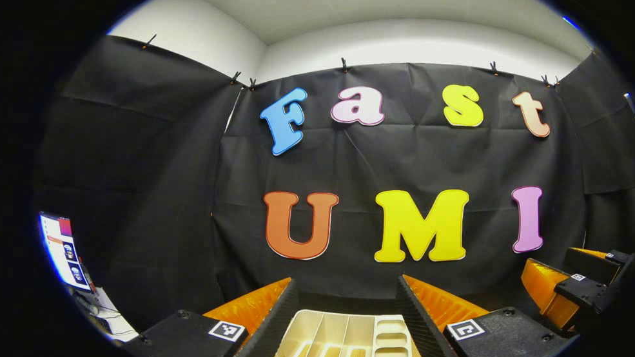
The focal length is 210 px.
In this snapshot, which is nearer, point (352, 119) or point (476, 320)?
point (476, 320)

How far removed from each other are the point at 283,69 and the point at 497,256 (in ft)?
5.21

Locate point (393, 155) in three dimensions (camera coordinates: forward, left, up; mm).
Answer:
(678, -264, 95)

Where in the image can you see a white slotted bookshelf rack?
(347,348)

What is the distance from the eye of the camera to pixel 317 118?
81.4 centimetres

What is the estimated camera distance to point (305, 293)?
26.01 inches

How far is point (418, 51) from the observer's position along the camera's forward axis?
799mm

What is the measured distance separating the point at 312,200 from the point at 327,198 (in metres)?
0.06

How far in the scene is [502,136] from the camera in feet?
1.69

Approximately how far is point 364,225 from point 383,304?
13.81 inches

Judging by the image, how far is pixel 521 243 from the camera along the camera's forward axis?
1.294 ft

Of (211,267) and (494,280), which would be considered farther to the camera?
(211,267)

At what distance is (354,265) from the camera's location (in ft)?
2.07

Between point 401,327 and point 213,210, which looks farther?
point 213,210

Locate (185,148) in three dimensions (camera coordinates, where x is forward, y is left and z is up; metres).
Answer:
(0.742, 0.575, 0.155)

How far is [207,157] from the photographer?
0.83 metres

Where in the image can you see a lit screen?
(63,252)

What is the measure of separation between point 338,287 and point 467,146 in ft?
2.47

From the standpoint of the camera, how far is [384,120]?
2.384ft
